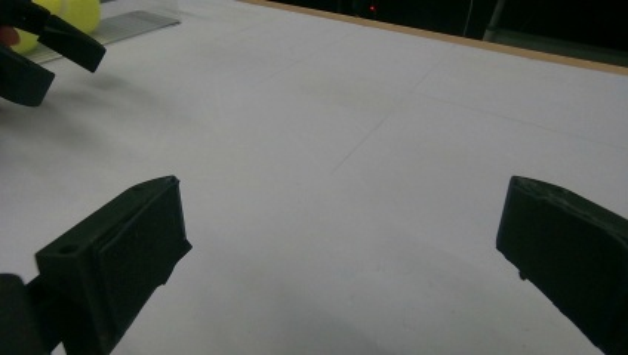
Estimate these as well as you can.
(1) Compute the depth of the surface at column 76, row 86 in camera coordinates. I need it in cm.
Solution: Its depth is about 28.1 centimeters.
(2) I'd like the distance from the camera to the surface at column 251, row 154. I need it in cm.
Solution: The camera is 21.0 centimeters from the surface at column 251, row 154.
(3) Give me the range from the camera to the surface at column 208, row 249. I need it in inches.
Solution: 6.0 inches, roughly.
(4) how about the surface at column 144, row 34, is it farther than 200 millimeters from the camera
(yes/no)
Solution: Yes
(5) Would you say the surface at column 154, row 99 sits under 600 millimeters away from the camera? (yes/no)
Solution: Yes
